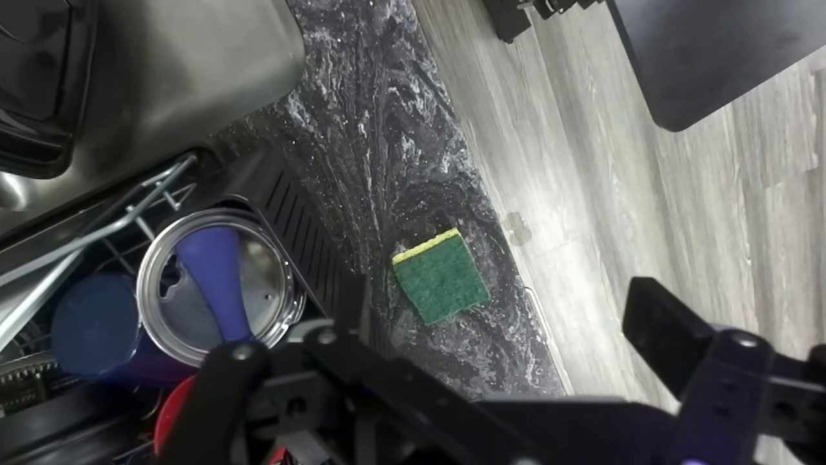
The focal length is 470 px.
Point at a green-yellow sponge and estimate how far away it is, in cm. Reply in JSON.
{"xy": [442, 278], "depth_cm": 45.8}
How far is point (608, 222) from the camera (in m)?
1.488
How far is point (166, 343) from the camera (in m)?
0.254
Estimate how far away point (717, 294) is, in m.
1.663
